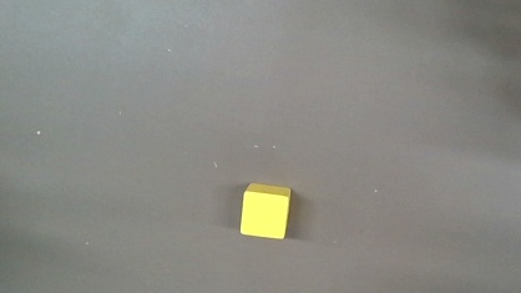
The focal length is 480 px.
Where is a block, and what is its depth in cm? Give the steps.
Location: (263, 210)
Edges: (242, 208), (289, 214)
Size in the image = sqrt((289 - 242)**2 + (214 - 208)**2) = 47 px
Real size ~ 5.3 cm
Distance from the camera = focal length * real size / size in the image = 480 * 5.3 / 47 = 54.1 cm
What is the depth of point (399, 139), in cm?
55.9
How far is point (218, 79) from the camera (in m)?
0.557
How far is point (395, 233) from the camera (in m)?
0.578
